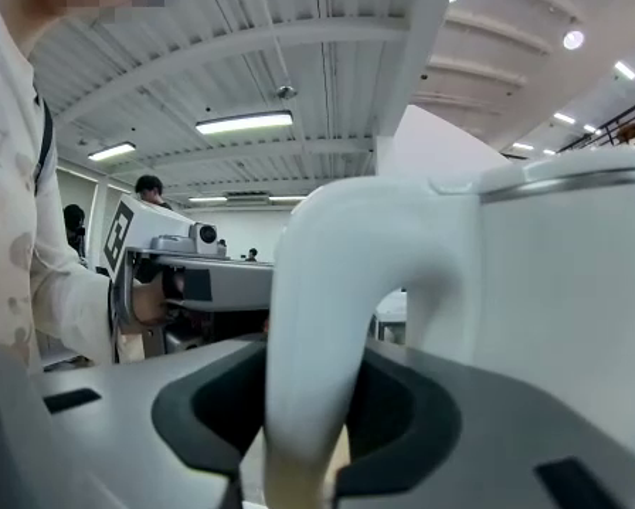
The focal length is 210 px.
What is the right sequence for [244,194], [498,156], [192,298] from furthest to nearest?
[244,194] → [498,156] → [192,298]

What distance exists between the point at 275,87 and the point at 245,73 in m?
0.352

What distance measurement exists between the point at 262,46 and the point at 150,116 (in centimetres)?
195.9

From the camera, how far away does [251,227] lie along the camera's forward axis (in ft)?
16.261

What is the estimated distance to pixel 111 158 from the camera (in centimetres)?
282.1

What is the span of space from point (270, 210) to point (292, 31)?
158.45 inches

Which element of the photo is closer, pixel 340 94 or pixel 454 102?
pixel 340 94

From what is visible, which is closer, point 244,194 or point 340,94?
point 340,94

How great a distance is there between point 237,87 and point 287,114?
25.47 inches

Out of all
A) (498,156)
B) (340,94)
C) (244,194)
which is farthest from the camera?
(244,194)

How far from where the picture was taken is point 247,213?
494.4cm

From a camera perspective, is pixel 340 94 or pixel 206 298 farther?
pixel 340 94

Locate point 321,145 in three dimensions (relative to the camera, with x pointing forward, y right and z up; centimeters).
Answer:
(288.3, 6.4, 159.0)

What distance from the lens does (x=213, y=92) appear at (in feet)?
5.859

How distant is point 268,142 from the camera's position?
9.751 ft

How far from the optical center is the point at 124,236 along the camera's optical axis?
133mm

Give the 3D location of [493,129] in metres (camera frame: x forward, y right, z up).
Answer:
(5.280, 5.950, 3.934)

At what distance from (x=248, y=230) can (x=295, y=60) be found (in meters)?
3.962

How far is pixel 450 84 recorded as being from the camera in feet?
14.128

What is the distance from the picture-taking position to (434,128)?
9.082 ft

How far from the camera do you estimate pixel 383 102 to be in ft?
6.304

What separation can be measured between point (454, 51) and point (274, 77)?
4951 mm

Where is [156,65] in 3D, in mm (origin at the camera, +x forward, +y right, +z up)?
(1180, -1437, 1651)
